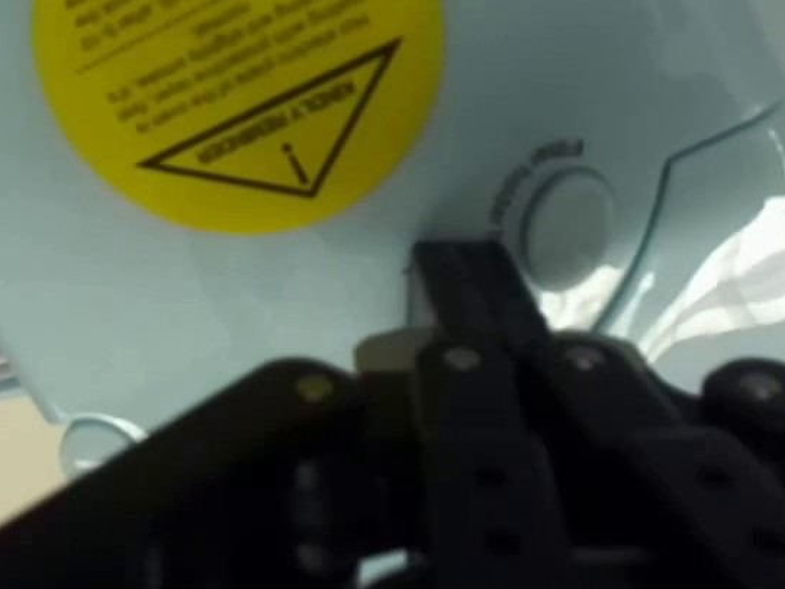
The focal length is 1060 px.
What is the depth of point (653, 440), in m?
0.104
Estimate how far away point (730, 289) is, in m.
0.170
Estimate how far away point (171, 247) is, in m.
0.181
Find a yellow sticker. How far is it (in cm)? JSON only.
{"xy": [240, 28], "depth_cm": 16.6}
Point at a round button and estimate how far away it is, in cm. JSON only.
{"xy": [566, 227], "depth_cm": 16.9}
